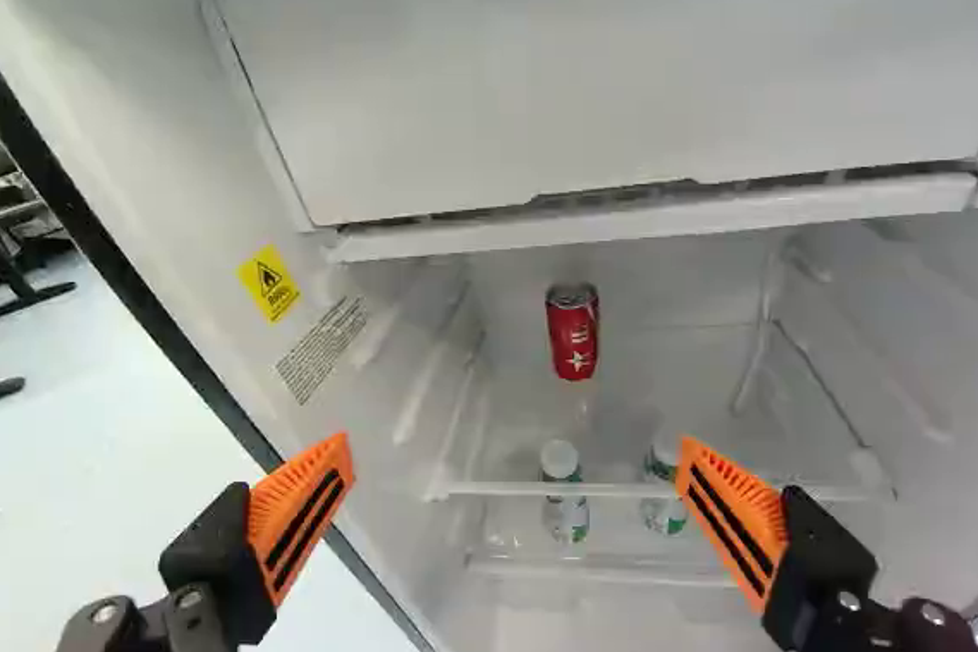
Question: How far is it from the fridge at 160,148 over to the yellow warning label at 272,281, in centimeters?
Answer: ~7.3cm

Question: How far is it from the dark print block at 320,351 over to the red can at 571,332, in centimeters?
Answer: ~25.8cm

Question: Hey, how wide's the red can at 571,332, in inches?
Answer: It's about 2.0in across.

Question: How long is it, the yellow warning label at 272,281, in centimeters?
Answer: I make the yellow warning label at 272,281 about 3.2cm.

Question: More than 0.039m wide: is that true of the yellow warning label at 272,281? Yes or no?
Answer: no

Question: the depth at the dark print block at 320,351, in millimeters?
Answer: It's roughly 254mm from the lens.

